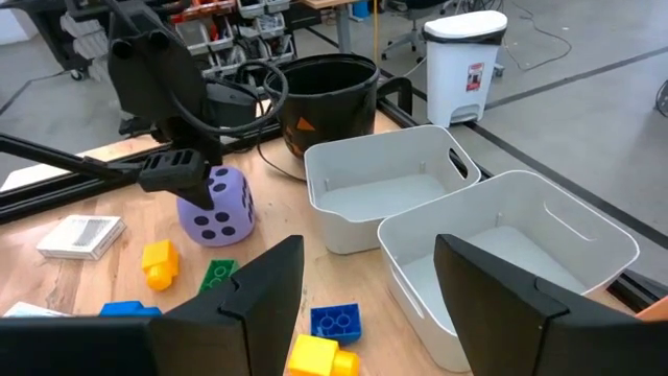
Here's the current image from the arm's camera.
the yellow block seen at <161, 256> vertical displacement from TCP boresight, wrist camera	159 millimeters down.
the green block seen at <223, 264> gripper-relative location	142 millimeters to the left / 165 millimeters down / 243 millimeters forward.
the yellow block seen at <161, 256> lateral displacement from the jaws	219 millimeters to the left.
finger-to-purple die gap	348 millimeters.
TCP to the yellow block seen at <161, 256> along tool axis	252 millimeters.
